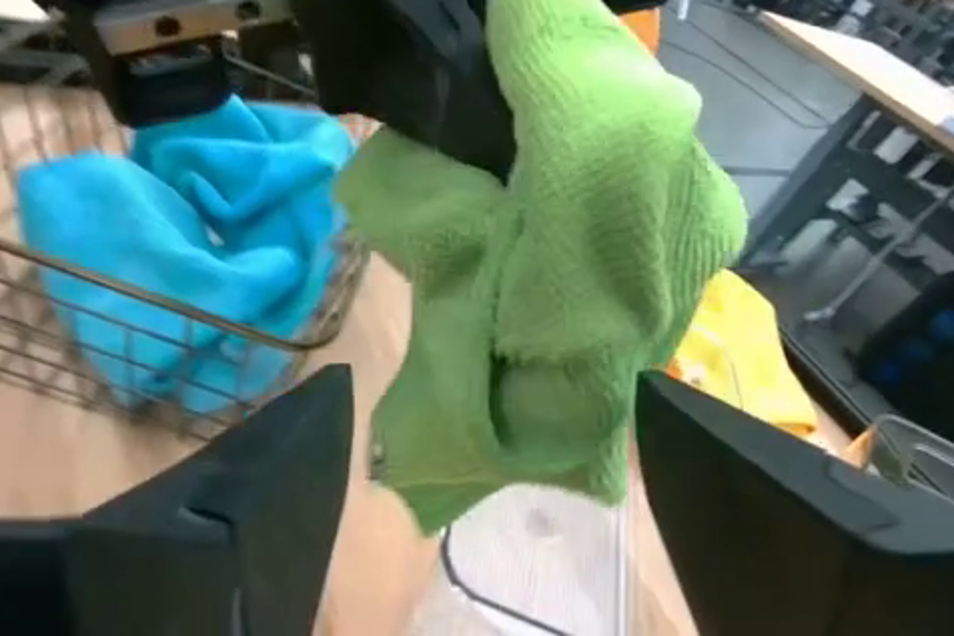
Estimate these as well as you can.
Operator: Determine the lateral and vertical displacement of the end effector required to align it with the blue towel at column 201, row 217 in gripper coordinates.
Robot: left 0.167 m; down 0.056 m
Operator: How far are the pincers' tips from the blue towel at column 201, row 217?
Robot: 0.362 m
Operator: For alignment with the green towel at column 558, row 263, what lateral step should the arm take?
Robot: right 0.009 m
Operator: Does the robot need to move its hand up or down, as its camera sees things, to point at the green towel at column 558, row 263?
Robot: up
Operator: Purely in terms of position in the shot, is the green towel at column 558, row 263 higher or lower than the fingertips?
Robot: higher
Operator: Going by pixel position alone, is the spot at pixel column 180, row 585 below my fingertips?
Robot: yes
